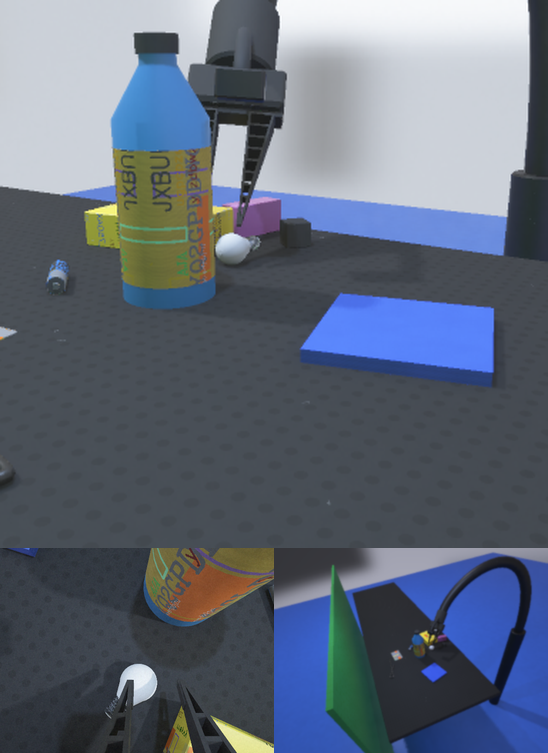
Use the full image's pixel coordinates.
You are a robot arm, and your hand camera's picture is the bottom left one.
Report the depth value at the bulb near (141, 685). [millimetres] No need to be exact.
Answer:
108
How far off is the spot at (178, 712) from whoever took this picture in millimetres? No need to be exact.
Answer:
133
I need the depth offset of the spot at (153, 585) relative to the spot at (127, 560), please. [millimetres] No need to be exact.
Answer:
-33
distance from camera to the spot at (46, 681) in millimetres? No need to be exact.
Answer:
129
